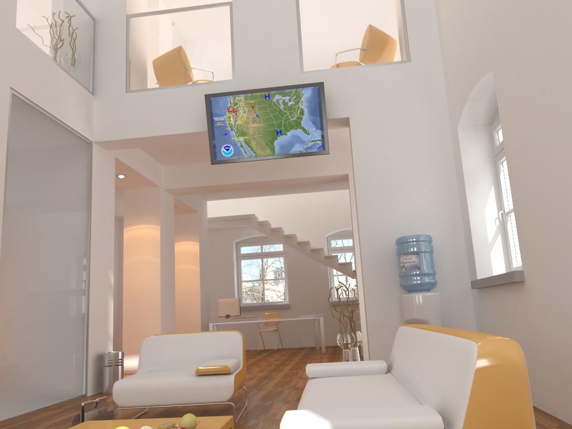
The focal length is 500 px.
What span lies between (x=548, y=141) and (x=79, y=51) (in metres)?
5.28

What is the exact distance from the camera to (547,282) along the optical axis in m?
3.27

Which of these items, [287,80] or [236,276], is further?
[236,276]

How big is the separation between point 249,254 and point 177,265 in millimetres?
2537

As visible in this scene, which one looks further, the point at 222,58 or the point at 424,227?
the point at 222,58

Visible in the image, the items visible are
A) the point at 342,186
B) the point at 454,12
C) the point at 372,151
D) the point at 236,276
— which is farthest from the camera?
the point at 236,276

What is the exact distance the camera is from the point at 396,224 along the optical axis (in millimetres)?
5485

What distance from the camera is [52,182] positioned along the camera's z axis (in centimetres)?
521

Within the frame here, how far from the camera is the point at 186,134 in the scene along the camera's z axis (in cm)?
606

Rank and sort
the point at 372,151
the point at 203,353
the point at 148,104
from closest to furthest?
the point at 203,353 < the point at 372,151 < the point at 148,104

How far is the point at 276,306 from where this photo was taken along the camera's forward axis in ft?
38.5

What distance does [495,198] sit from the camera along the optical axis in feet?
16.8

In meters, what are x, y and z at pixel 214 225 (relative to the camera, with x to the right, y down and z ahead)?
(-1.68, 0.27, 11.69)

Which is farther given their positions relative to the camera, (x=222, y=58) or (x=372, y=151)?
(x=222, y=58)

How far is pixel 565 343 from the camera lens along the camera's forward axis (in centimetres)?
307

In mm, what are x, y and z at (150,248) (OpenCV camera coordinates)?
(-2223, 564, 8128)

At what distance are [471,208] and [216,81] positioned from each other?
333cm

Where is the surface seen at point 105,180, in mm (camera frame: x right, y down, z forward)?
(-2320, -435, 6378)

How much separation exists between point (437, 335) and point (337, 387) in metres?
0.75

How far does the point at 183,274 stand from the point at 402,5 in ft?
22.0

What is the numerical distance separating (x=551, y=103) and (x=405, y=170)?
8.52ft

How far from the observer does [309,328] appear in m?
11.6

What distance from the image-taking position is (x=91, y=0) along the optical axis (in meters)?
6.52
